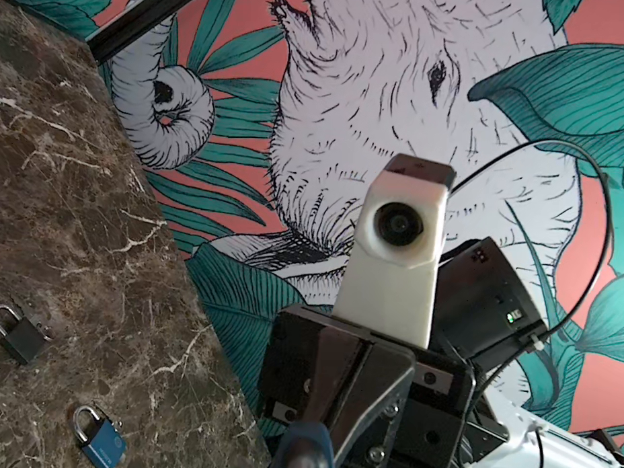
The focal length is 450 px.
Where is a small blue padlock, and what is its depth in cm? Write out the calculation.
Location: (101, 443)
Edge pixels: (74, 409), (118, 461)
Apparent size = √((118 − 74)² + (461 − 409)²) = 68 px
Physical size ≈ 6.3 cm
Distance from the camera = focal length × physical size ÷ apparent size = 450 × 6.3 ÷ 68 = 41.7 cm
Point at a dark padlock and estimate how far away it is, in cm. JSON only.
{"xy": [25, 337], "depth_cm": 39.9}
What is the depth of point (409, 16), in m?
0.692
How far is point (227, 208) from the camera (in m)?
0.802
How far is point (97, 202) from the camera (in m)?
0.596
